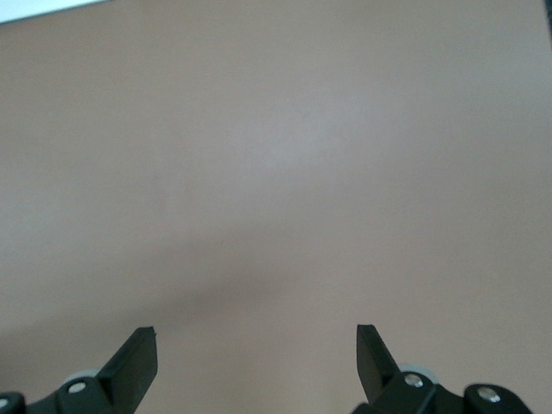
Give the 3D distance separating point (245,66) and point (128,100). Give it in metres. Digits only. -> 0.214
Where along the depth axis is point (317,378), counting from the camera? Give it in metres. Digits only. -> 0.651
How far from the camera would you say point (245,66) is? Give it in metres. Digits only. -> 0.601
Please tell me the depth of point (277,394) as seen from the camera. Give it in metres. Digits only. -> 0.651
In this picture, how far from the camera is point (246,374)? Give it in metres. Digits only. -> 0.646
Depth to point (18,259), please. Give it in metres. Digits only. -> 0.610
